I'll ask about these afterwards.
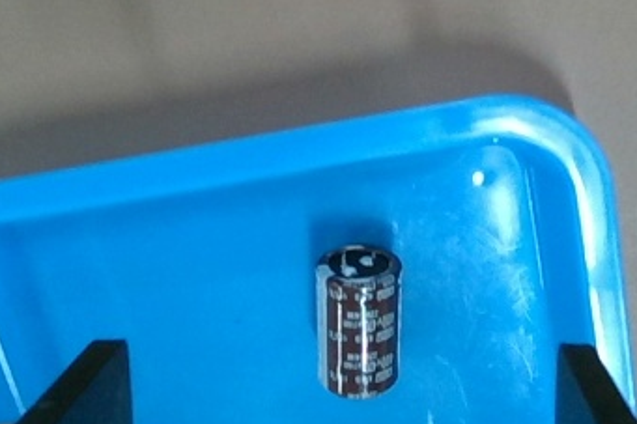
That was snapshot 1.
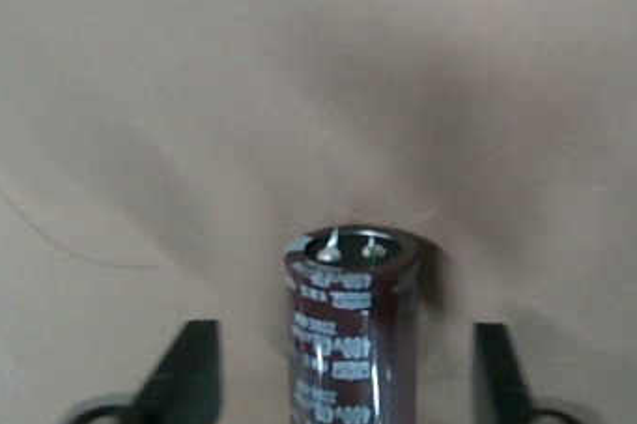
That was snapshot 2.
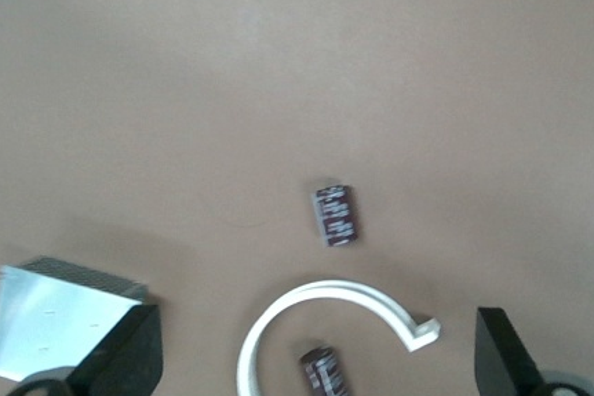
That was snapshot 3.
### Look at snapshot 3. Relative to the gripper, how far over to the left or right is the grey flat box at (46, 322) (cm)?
left: 25.5

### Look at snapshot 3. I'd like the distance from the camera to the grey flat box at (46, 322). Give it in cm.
45.9

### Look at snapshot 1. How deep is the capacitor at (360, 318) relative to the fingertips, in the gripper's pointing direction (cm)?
8.2

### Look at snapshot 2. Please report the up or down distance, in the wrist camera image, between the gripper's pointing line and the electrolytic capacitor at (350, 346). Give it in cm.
up: 1.3

